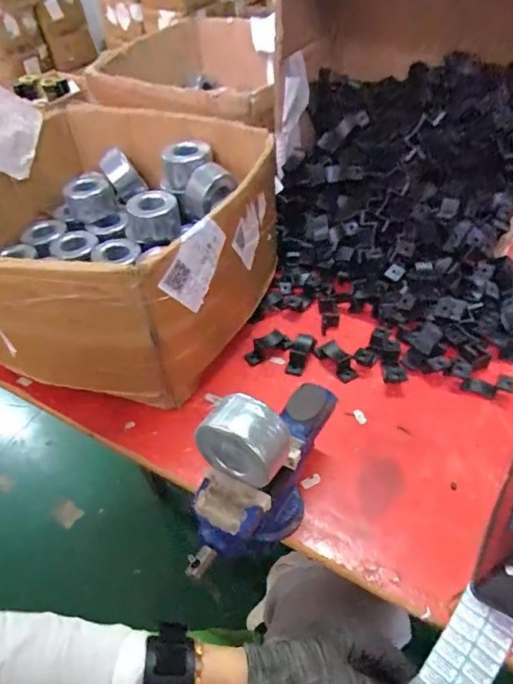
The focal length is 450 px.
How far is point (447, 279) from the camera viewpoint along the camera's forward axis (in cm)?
57.5

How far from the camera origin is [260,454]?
29.6cm

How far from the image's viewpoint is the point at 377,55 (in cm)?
73.1

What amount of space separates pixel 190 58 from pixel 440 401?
879 mm

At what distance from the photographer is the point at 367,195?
664 mm

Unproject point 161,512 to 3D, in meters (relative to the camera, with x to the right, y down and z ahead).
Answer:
(-0.297, 0.545, 1.300)

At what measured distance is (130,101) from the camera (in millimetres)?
790

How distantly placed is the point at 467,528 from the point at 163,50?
3.268 feet

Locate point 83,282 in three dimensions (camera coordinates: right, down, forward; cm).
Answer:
(-15.2, -4.4, 40.8)

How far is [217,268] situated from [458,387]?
291 millimetres

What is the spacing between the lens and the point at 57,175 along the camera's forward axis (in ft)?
2.230

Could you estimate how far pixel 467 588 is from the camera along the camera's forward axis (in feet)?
1.093

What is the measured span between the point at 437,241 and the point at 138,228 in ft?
1.256

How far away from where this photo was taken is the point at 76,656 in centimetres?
26.6

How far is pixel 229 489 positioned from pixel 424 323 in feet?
1.144

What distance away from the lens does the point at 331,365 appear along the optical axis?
53.9cm

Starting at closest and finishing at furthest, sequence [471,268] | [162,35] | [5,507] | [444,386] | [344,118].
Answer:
[444,386] < [471,268] < [344,118] < [162,35] < [5,507]

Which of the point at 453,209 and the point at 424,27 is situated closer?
the point at 453,209

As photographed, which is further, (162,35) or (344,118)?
(162,35)

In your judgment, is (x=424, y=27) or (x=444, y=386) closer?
(x=444, y=386)

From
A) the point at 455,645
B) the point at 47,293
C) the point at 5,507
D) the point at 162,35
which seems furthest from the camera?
the point at 5,507

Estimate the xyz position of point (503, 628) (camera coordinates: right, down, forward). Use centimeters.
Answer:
(19.1, 22.2, 30.8)

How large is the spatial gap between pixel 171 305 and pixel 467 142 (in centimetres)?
44.7
